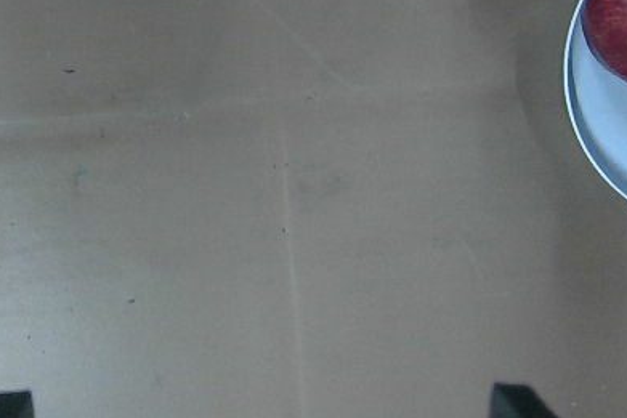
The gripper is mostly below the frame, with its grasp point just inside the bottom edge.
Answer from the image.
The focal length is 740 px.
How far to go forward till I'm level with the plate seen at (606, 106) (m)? About 0.259 meters, forward only.
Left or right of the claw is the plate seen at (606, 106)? Easy: right.
